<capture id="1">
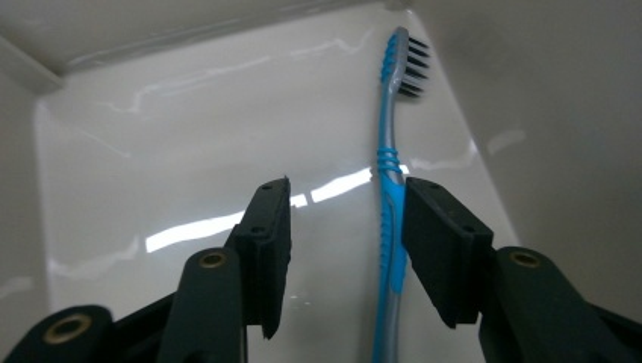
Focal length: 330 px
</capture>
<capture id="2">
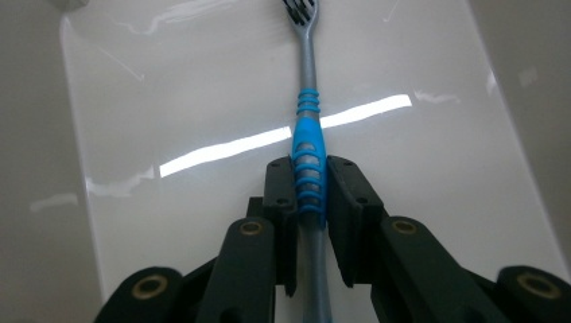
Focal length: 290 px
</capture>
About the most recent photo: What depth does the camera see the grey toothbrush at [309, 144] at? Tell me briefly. Maybe 0.092 m.
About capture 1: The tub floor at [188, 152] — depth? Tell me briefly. The camera is 0.133 m from the tub floor at [188, 152].
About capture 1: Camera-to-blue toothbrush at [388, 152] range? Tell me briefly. About 0.129 m from the camera.
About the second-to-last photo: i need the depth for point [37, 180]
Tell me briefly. Estimated at 0.128 m.
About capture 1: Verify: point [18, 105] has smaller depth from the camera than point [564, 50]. No
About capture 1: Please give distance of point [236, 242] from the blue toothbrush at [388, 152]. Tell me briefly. Somewhere around 0.078 m.
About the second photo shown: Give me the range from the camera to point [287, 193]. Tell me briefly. About 0.078 m from the camera.
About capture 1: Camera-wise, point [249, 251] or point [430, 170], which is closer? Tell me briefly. The nearer one is point [249, 251].
